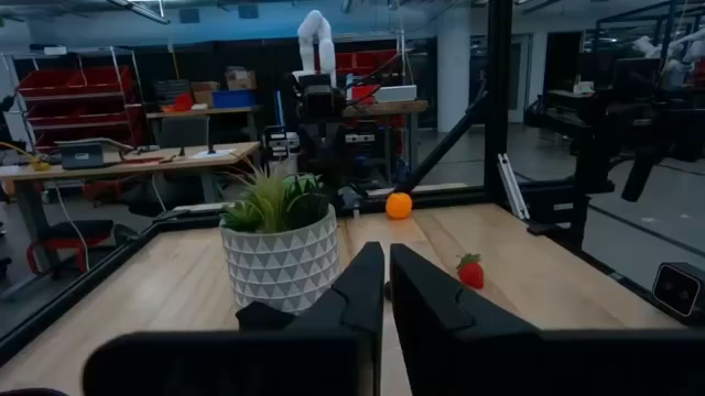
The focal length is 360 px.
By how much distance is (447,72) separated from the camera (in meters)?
5.344

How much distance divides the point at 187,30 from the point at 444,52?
3851mm

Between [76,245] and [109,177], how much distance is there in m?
0.772

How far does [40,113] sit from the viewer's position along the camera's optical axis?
191.77 inches

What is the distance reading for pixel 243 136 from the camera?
571.4 centimetres

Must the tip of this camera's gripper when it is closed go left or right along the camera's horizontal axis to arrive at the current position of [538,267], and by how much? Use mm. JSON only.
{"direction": "right", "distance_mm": 260}

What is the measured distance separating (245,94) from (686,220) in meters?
5.507

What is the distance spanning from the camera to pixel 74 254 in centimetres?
280.1

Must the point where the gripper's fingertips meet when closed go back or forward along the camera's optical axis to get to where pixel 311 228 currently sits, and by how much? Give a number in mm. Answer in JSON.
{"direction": "forward", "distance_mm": 270}

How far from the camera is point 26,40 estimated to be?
4.824 meters

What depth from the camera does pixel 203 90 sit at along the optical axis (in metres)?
5.559

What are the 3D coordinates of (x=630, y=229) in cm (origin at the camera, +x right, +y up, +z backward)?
(230.8, -23.2, -295.8)

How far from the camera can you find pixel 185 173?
264.8 centimetres

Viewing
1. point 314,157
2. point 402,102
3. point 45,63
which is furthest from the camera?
point 45,63

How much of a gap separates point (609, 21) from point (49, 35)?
773.7 cm

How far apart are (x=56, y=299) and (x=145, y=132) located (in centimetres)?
568.9

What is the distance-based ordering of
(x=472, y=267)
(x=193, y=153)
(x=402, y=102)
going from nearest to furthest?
(x=472, y=267), (x=193, y=153), (x=402, y=102)

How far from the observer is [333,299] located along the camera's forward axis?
70 millimetres

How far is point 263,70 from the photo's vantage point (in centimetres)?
562.3

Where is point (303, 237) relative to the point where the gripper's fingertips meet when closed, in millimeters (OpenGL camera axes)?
(-64, -18, -266)

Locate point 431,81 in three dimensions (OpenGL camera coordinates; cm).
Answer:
(117.8, 185.6, -551.0)

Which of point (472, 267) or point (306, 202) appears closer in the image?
point (306, 202)

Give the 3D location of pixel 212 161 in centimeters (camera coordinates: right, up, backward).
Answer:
(-89.4, 25.4, -222.6)

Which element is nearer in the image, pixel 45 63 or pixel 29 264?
pixel 29 264

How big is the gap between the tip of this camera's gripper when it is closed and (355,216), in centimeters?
68.1

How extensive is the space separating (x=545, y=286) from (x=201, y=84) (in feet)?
19.748
